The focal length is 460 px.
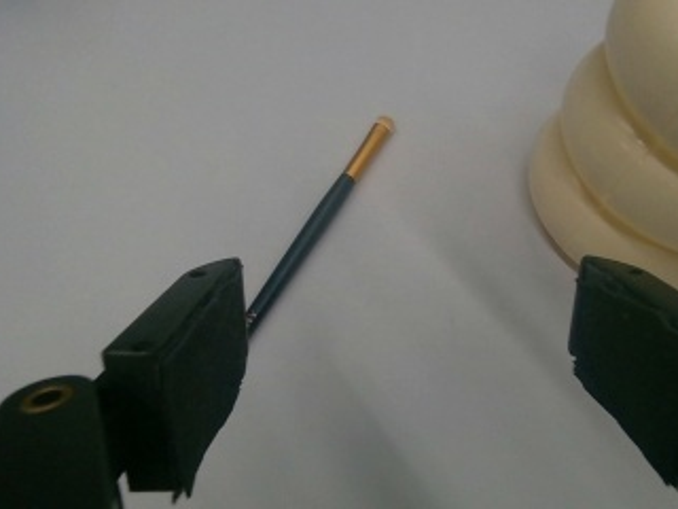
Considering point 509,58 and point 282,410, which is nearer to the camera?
point 282,410

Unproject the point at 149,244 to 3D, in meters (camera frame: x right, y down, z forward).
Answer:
(-0.075, -0.004, 0.187)

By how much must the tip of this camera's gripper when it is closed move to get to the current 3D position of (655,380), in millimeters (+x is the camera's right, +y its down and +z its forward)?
(34, 14, -42)

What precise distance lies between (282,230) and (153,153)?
70mm

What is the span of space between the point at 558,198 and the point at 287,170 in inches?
4.51

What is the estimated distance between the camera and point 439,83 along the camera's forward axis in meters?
0.240

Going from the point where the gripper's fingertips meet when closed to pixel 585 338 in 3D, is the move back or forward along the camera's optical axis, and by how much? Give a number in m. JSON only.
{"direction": "back", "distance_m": 0.024}

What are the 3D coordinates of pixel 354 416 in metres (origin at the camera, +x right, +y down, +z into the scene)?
(0.006, 0.056, 0.158)

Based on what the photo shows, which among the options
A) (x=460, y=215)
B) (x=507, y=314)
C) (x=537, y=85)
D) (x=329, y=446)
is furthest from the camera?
(x=537, y=85)

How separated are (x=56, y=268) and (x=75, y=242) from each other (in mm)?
12

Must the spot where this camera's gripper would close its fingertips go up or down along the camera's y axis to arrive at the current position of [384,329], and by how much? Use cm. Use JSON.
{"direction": "down", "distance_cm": 2.2}

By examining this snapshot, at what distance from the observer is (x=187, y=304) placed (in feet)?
0.256

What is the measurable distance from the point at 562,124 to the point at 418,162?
0.217 ft

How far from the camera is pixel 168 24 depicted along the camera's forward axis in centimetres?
25.3

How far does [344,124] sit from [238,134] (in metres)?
0.050

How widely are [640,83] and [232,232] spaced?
151 millimetres

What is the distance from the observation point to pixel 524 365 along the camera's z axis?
168 millimetres

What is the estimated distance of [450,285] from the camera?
183 mm

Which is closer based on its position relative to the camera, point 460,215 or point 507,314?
point 507,314

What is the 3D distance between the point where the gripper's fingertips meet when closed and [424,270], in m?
0.076

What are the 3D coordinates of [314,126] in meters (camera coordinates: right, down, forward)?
(-0.011, -0.061, 0.222)

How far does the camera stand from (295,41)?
25.2cm

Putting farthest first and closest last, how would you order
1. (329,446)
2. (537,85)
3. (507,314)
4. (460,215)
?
(537,85), (460,215), (507,314), (329,446)

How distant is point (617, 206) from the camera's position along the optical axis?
0.150 metres

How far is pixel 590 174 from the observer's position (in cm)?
15.4

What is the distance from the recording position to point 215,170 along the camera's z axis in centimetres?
20.6

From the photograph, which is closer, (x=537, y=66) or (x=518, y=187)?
(x=518, y=187)
